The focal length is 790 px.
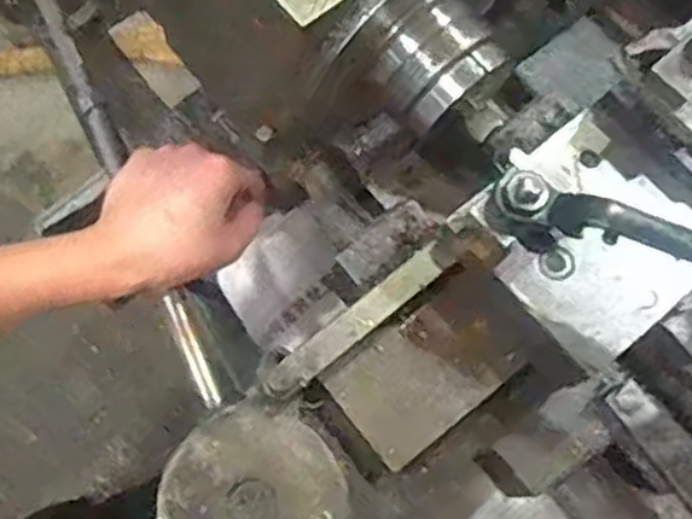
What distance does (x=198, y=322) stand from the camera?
97.4 cm

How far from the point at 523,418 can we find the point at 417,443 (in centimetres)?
6.8

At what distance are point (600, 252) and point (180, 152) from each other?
0.811 ft

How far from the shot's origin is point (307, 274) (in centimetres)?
62.5

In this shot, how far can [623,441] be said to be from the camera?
497mm

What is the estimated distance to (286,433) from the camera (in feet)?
1.471

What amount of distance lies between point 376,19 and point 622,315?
20.7cm

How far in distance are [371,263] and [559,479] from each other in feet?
0.550

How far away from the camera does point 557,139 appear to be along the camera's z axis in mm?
483

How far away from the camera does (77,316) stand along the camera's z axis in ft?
4.428

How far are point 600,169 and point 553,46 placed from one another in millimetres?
298

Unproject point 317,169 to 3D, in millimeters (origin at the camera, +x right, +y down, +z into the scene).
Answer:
(-22, -62, 540)

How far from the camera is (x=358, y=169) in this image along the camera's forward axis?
56.6cm

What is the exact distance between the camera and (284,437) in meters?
0.447

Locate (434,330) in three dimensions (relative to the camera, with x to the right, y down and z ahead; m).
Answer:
(0.049, 0.041, 0.482)

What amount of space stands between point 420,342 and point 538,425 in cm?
8.3

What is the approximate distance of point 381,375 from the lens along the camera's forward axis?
1.553ft

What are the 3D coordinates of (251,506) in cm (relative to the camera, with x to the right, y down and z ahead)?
(-5.3, 13.4, 43.5)
